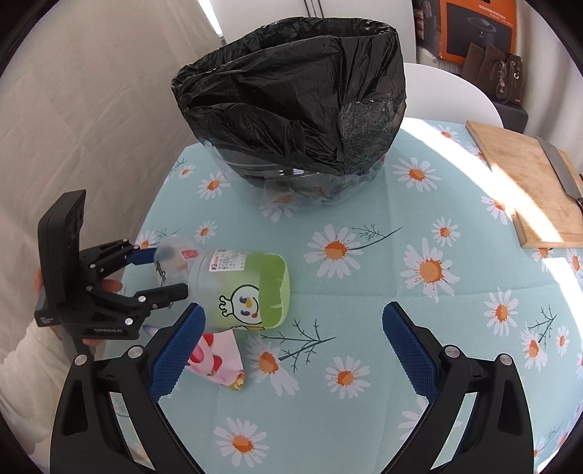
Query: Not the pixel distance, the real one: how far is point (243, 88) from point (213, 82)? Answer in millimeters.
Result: Taking depth into account, point (243, 88) and point (213, 82) are 20 mm apart.
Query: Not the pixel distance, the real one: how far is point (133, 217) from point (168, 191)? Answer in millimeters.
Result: Taking depth into account, point (133, 217) and point (168, 191) are 262 mm apart.
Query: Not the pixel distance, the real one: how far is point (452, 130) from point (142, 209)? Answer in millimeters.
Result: Taking depth into account, point (452, 130) and point (142, 209) are 773 mm apart.
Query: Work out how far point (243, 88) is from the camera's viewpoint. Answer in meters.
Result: From where the picture was taken, point (243, 88) is about 0.114 m away.
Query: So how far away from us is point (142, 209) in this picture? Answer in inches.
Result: Point (142, 209) has a depth from the camera of 21.7 in.
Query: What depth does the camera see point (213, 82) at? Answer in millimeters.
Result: In camera coordinates, point (213, 82) has a depth of 109 mm.
